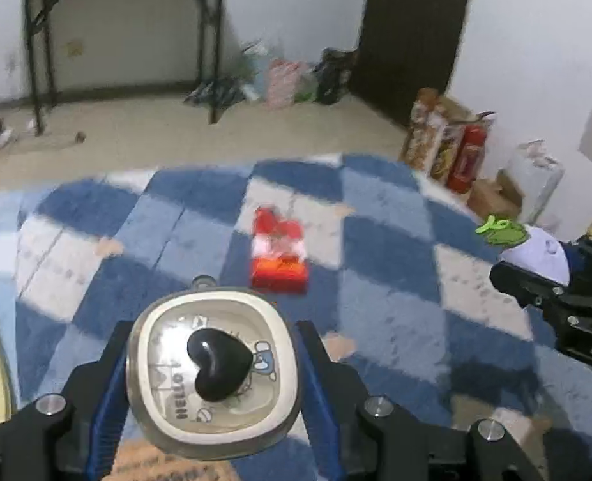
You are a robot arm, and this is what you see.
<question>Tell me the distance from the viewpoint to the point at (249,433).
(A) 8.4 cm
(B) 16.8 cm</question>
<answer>A</answer>
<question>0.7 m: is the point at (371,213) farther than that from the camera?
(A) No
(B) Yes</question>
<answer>A</answer>
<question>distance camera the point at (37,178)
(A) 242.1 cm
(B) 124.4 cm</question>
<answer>B</answer>
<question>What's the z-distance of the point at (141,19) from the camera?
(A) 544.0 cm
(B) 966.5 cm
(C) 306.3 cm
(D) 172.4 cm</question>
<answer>D</answer>
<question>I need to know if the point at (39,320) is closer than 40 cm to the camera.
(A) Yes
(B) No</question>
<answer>A</answer>
